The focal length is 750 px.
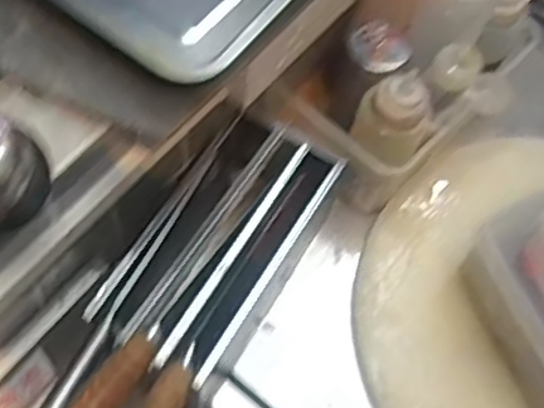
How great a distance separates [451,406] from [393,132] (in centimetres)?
25.6

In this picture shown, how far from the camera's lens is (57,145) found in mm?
567

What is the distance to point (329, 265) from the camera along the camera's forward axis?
0.823m

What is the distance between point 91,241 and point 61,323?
0.271 ft

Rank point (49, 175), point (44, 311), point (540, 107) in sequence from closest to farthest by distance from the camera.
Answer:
point (49, 175) → point (44, 311) → point (540, 107)

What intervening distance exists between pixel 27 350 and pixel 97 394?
136mm

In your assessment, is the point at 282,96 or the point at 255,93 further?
the point at 282,96

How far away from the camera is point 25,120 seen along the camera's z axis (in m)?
0.573

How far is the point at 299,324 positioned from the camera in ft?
2.548

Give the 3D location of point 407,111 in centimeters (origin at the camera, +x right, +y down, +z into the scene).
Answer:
(12.3, -8.5, 69.3)

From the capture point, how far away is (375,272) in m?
0.775

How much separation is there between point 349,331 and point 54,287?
0.999ft

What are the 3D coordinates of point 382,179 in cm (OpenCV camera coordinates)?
(10.8, -2.4, 74.5)

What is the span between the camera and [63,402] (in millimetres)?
614

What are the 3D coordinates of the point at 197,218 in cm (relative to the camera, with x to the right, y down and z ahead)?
(-7.2, 1.4, 71.2)

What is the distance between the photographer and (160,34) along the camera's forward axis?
0.600m

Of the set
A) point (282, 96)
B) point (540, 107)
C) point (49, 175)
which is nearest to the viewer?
point (49, 175)

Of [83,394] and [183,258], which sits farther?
[183,258]

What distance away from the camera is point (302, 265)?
2.680 feet

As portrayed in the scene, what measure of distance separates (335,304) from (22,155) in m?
0.391

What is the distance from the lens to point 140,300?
682 mm

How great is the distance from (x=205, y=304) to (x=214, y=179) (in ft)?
0.441

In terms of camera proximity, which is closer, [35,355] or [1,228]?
[1,228]
